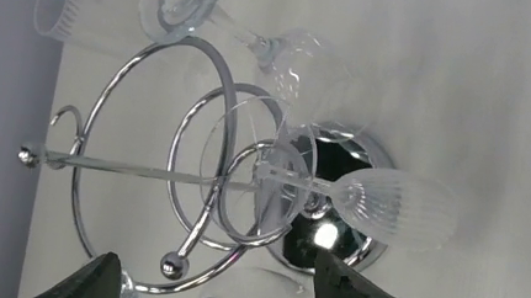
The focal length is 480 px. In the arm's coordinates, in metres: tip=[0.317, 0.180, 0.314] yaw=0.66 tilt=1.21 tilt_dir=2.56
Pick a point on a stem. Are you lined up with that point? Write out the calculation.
Stem: at (260, 46)
Where the gripper would land if lowered straight down: (466, 286)
Error right in the image: about -0.076 m
Error up in the image: about 0.159 m
Image right, in the arm's axes = (cos(yaw), sin(yaw)) = (cos(0.66), sin(0.66)) = (0.790, 0.613)
Image up, in the arm's axes = (-sin(yaw), cos(yaw)) = (-0.613, 0.790)
Move = error right * image right + error up * image up = -0.076 * (0.790, 0.613) + 0.159 * (-0.613, 0.790) = (-0.158, 0.079) m
Goal = tip + move = (0.317, 0.180) + (-0.158, 0.079) = (0.159, 0.259) m
Length of the move = sqrt((-0.158)^2 + 0.079^2) = 0.177 m
Lined up (within 0.02 m)? 0.177 >= 0.02, so no
